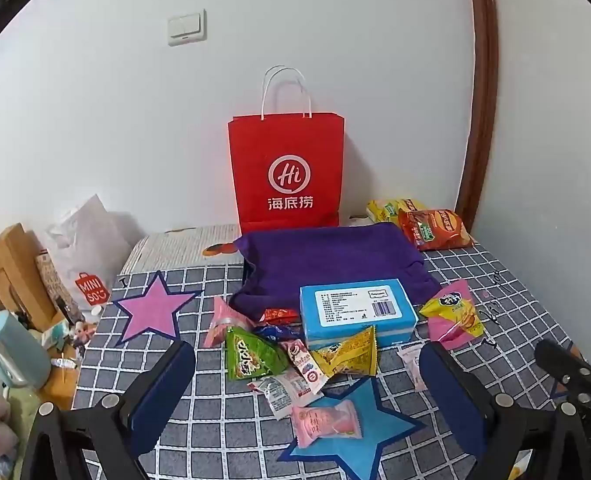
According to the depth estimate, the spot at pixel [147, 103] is 501 mm from the camera.
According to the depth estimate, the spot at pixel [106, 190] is 579 mm from the camera.
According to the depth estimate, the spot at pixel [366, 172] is 688 mm from the camera.
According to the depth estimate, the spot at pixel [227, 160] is 614 mm from the camera.
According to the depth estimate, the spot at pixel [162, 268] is 527 mm from the camera.
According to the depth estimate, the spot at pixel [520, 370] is 272 mm from the camera.
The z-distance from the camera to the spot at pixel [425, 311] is 378 mm.
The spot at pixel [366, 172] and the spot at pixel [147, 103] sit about 583 mm from each other.
